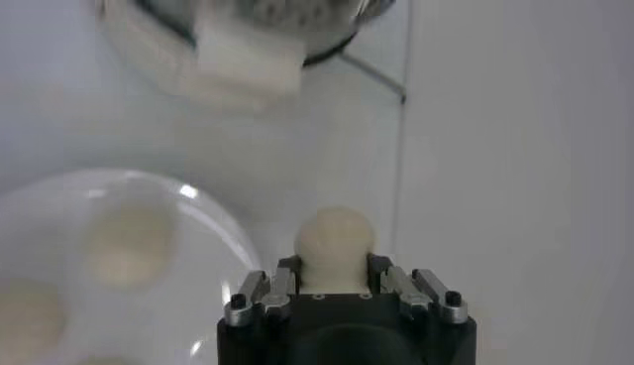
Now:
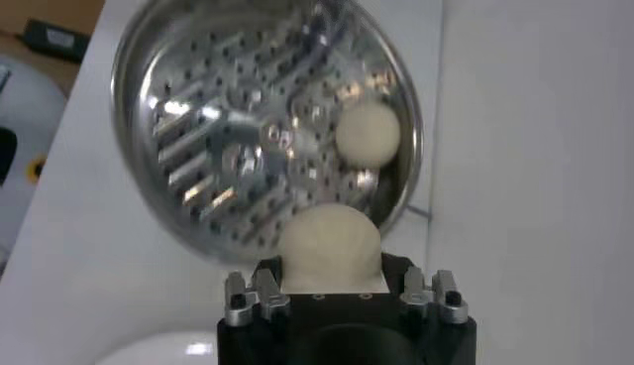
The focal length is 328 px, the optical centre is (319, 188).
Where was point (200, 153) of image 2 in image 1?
out of view
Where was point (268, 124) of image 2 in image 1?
out of view
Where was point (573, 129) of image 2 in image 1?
out of view
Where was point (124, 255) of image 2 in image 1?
[53, 82]
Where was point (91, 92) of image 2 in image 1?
out of view
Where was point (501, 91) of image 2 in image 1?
out of view
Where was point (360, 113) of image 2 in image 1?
out of view
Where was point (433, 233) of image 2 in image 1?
[405, 116]
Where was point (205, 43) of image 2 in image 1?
out of view
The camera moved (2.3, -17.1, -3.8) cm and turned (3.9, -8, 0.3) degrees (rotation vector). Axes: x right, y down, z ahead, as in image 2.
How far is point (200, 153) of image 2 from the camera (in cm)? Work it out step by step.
Same point in image 1: out of view, so can't triangulate
Depth ≈ 33.4 cm
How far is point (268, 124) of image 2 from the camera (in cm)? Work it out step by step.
Same point in image 1: out of view, so can't triangulate
Depth ≈ 36.7 cm
